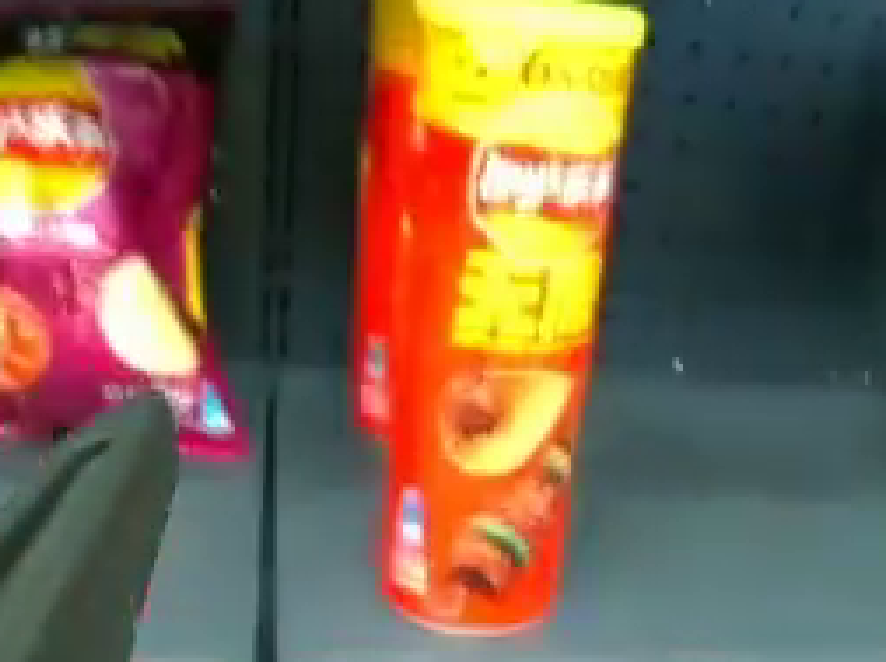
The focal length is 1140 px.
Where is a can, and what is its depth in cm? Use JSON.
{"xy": [523, 50], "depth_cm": 33.4}
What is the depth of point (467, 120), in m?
0.342
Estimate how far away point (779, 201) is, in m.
0.666
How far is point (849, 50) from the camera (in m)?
0.641
